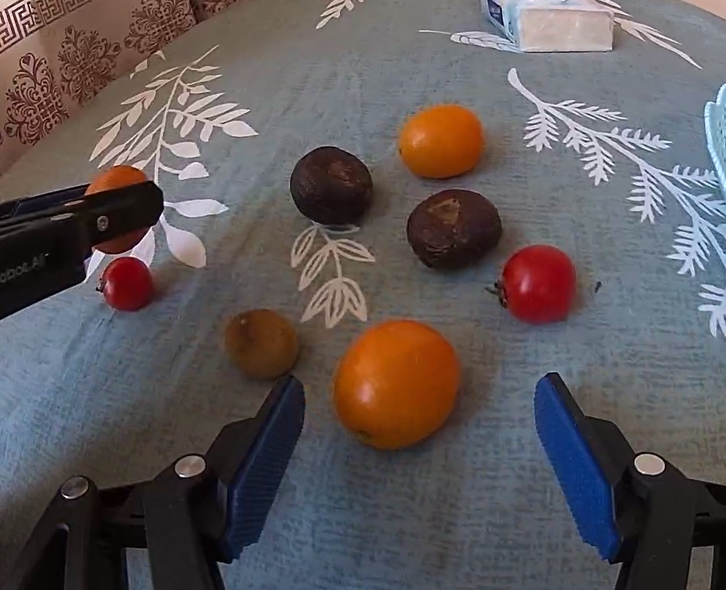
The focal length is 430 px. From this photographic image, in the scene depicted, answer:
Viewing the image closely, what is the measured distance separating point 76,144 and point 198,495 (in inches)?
16.58

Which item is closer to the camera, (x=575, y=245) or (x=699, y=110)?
(x=575, y=245)

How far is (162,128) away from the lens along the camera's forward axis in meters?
0.326

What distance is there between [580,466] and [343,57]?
365 mm

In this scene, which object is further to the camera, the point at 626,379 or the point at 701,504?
the point at 626,379

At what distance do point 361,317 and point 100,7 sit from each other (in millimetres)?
655

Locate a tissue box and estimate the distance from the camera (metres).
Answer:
(548, 13), 0.267 metres

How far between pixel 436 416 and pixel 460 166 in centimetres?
13.1

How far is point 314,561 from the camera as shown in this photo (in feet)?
0.365

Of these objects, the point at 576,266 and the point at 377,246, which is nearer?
the point at 576,266

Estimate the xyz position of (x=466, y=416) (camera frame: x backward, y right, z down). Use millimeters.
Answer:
(-135, 34, 41)

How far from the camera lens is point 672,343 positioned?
0.430ft

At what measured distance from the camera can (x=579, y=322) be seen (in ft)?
0.482

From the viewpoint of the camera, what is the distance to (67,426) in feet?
0.514

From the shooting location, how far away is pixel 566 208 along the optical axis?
7.24 inches

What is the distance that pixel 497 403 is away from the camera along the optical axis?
0.135 metres

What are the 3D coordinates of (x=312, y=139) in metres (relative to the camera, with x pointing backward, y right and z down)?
(-0.260, -0.034, -0.098)

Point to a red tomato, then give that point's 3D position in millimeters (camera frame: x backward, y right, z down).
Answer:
(538,282), at (-139, 60, -4)

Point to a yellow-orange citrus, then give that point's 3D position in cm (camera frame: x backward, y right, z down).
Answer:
(397,382), at (-11.9, 0.9, 2.5)

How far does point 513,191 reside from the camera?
0.648ft

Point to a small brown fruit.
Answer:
[262,343]
